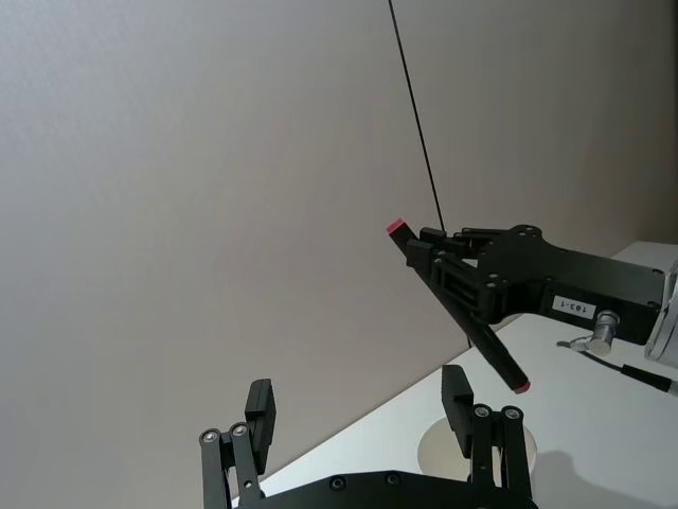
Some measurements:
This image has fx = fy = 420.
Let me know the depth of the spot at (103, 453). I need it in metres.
It's 0.448 metres away.
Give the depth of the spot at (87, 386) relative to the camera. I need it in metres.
The camera is 0.430 metres from the spot at (87, 386).
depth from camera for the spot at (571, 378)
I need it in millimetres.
Around 515 millimetres.
